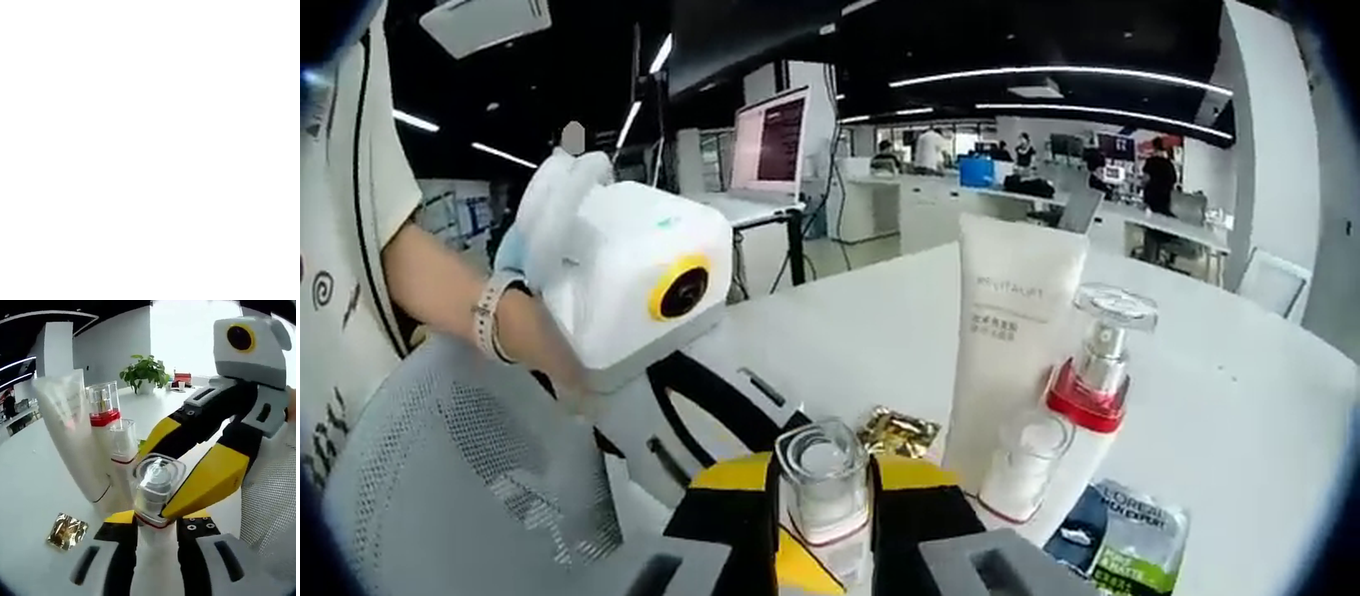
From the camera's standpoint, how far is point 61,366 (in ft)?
6.128

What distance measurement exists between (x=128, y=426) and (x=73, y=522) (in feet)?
0.544

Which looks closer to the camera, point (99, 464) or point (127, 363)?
point (99, 464)

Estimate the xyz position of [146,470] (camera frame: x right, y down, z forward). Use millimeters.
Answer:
(-1, 11, 66)

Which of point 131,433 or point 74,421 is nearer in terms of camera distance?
point 74,421

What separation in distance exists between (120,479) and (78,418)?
8.9 centimetres

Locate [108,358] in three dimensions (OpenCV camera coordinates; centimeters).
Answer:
(-92.5, -200.2, 233.3)

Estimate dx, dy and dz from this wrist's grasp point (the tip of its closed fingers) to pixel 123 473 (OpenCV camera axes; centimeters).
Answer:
(-3.3, -2.0, 2.7)

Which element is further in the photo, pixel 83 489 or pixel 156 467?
pixel 83 489

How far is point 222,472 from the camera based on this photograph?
1.96 inches

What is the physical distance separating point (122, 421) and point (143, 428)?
26.7cm

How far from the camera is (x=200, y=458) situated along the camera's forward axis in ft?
0.867

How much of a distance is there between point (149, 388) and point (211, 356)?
1.704 meters

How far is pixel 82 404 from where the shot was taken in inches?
4.57

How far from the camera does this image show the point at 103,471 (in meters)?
0.159

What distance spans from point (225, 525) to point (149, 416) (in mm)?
444

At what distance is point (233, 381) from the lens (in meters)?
0.092

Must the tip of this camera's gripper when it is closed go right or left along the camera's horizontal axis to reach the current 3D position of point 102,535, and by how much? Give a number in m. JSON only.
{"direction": "left", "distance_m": 0.033}

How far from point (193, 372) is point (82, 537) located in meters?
2.496

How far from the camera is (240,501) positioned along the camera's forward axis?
16.1 cm

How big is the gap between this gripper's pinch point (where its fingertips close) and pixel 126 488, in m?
0.054

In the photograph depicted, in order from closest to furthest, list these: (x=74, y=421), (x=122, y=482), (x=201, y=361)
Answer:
(x=74, y=421)
(x=122, y=482)
(x=201, y=361)

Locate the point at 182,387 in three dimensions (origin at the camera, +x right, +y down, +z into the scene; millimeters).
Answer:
(342, -611, 1187)

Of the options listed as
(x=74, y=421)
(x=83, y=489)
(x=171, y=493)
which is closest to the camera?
(x=171, y=493)

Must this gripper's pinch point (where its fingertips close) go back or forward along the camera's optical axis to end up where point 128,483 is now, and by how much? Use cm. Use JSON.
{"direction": "forward", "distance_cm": 3.6}

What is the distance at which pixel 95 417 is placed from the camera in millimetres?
139

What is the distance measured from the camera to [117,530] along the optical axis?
2.86 inches
